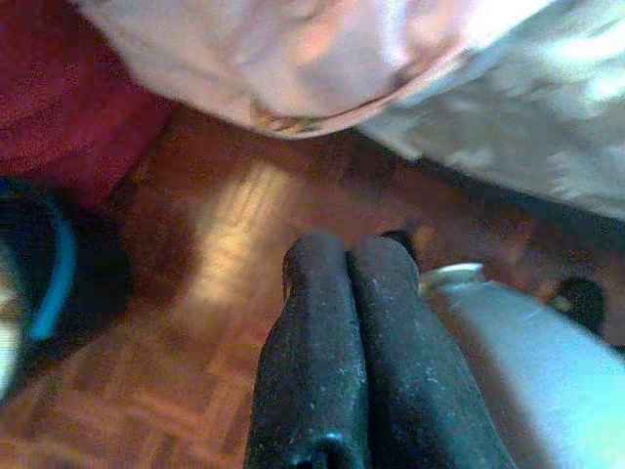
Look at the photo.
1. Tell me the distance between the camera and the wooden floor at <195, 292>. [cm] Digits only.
67.6
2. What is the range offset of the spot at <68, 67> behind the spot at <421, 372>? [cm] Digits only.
33.3
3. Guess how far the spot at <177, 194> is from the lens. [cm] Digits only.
66.5
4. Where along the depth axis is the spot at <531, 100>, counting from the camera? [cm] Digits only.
26.7
